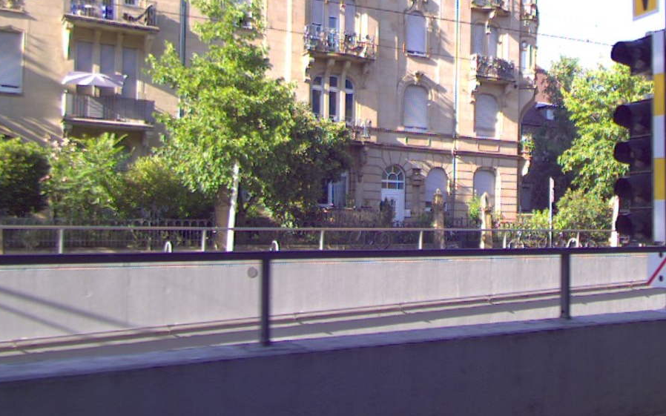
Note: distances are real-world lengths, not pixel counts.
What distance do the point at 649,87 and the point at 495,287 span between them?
9183 mm

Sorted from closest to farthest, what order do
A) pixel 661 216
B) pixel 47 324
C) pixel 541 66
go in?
pixel 661 216 < pixel 47 324 < pixel 541 66

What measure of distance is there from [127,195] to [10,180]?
350 cm

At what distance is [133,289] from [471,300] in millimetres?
6172

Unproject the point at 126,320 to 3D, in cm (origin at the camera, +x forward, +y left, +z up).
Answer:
(1098, 293, -156)

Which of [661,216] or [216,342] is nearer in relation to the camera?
[661,216]

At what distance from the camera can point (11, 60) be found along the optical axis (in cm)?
2818

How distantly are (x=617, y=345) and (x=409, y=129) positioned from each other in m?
31.1

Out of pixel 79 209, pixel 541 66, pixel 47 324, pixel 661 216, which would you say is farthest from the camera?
pixel 541 66

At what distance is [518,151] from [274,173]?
18341mm

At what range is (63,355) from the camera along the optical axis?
1062 cm

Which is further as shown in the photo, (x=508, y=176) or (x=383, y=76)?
(x=508, y=176)

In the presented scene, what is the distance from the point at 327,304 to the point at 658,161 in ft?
26.1

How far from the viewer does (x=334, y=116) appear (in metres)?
33.7

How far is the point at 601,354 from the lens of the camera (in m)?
4.72

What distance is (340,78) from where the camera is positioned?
33.7 meters

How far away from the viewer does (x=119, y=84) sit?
29.7 metres

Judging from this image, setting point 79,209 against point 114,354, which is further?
point 79,209

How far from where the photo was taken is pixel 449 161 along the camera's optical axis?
1434 inches

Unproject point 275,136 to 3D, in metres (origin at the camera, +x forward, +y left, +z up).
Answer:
(20.81, 1.54, 1.92)

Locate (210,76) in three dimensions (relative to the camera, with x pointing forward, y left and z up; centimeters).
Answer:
(2121, 339, 356)

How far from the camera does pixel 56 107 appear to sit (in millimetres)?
28659

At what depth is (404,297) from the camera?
42.8 ft
